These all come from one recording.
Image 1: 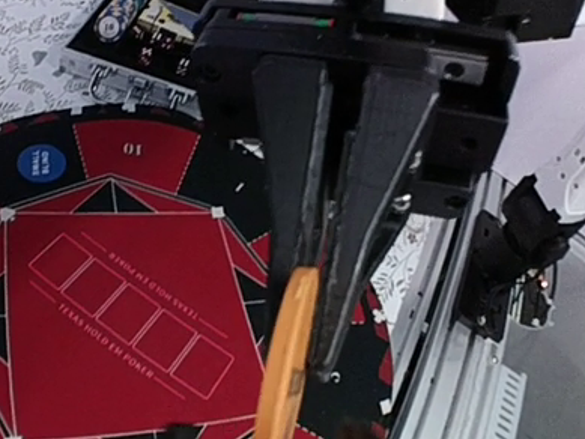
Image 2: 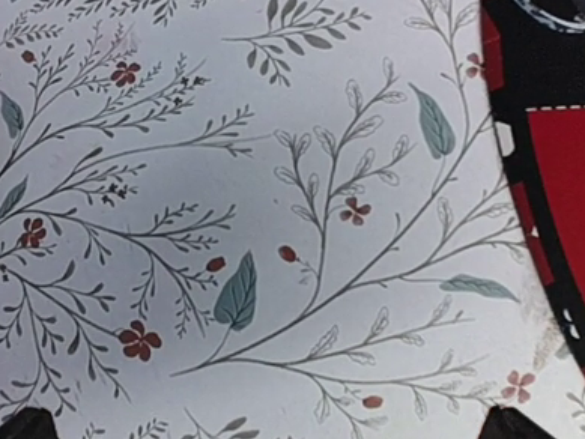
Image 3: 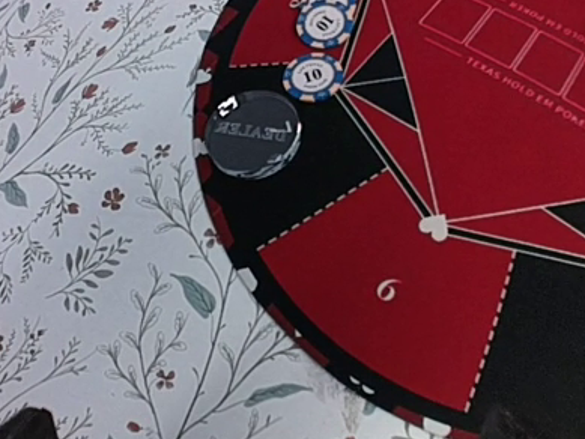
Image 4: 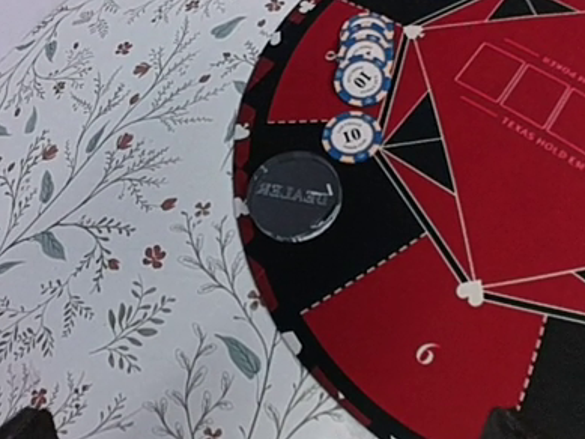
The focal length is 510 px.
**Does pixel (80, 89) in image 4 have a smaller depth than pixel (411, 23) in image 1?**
no

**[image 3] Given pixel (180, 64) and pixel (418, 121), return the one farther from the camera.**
pixel (180, 64)

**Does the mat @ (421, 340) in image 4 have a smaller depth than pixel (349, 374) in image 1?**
yes

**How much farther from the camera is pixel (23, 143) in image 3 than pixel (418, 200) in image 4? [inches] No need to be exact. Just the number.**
2

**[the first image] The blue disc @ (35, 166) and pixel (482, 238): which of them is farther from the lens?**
pixel (482, 238)

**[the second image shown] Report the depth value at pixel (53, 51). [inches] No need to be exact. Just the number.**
9

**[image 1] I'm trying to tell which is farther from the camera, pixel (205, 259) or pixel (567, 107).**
pixel (567, 107)

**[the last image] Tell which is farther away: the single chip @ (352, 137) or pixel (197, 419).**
single chip @ (352, 137)

